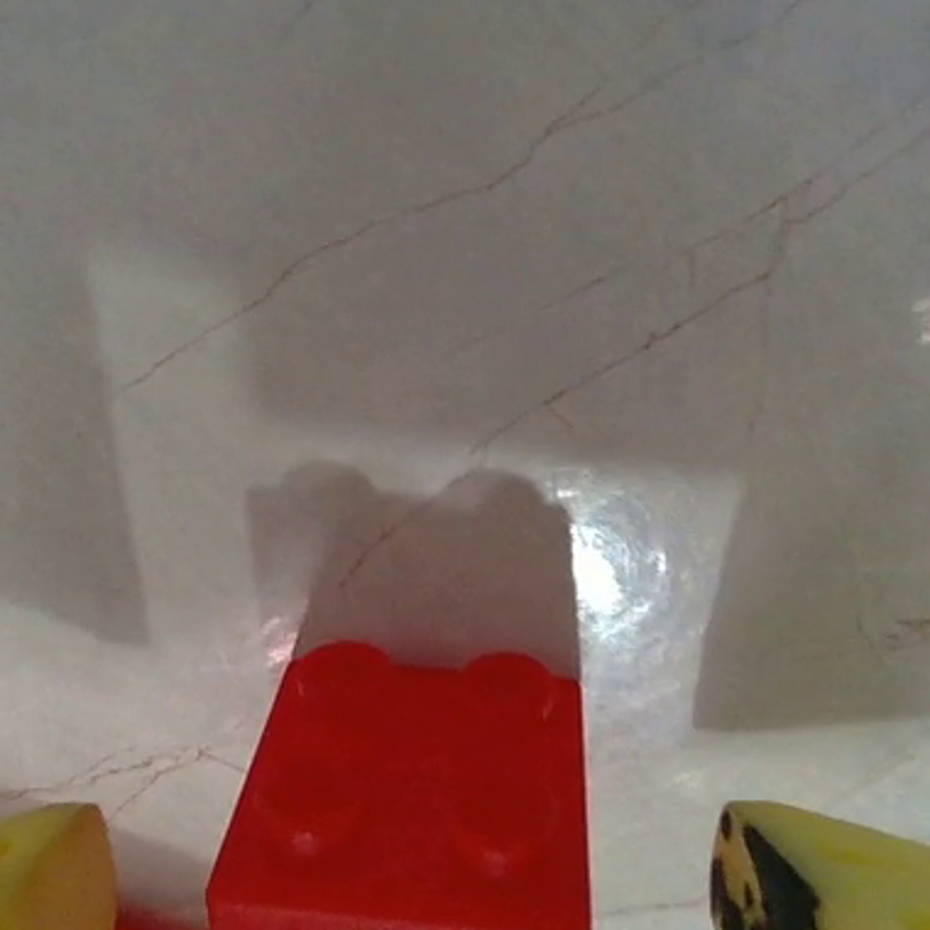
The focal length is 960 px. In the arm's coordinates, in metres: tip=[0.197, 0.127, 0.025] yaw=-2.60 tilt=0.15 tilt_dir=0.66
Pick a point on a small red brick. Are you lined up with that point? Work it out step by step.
Small red brick: at (407, 879)
Spot straight below the gripper: (410, 852)
Error right in the image ≈ 0.001 m
Error up in the image ≈ 0.009 m (measured in the arm's xy plane; from this camera angle, the point appears below the landing spot)
Image right, in the arm's axes = (cos(yaw), sin(yaw)) = (cos(-2.60), sin(-2.60)) = (-0.857, -0.516)
Image up, in the arm's axes = (-sin(yaw), cos(yaw)) = (0.516, -0.857)
Move = error right × image right + error up × image up = 0.001 × (-0.857, -0.516) + 0.009 × (0.516, -0.857) = (0.004, -0.008) m
New position = tip + move = (0.197, 0.127) + (0.004, -0.008) = (0.201, 0.119) m
Distance to move = √(0.004² + (-0.008)²) = 0.009 m
Lined up (within 0.02 m)? 0.009 < 0.02, so yes
